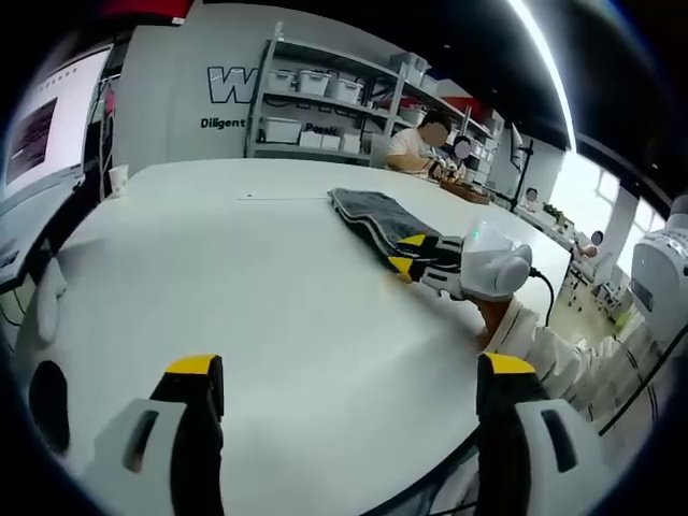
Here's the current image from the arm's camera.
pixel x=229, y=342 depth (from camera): 0.6 ft.
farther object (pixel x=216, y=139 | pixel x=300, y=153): Pixel x=300, y=153.
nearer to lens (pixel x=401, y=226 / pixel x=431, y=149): Pixel x=401, y=226.
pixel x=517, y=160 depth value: 5.1 ft.
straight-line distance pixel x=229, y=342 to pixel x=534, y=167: 23.6 ft.
